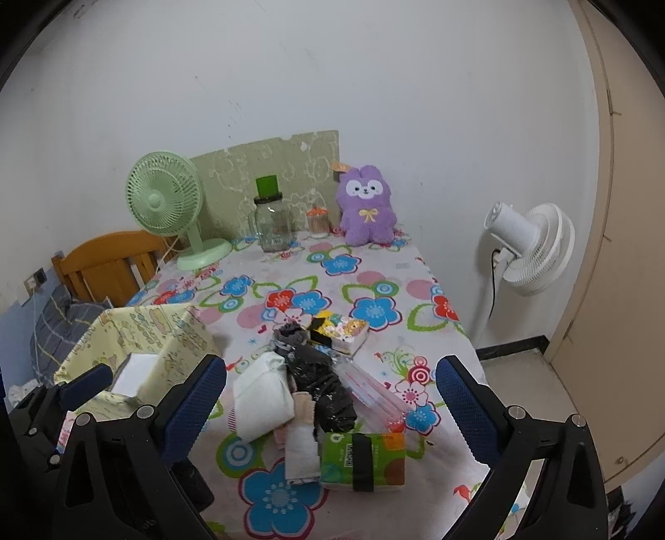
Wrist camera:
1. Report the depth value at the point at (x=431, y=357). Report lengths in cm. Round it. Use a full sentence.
The camera sees the point at (x=431, y=357) at a depth of 30 centimetres.
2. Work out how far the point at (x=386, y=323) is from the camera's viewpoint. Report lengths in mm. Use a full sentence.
Relative to the camera, the point at (x=386, y=323) sits at a depth of 365 millimetres.
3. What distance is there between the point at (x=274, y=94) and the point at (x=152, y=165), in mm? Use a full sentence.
The direct distance between the point at (x=274, y=94) and the point at (x=152, y=165) works out to 367 millimetres.
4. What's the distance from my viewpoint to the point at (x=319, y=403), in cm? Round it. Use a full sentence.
The distance from the camera to the point at (x=319, y=403) is 23 centimetres.
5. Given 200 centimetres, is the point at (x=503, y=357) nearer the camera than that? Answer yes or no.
Yes
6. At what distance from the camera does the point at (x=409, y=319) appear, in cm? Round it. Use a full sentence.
The point at (x=409, y=319) appears at a camera distance of 37 centimetres.
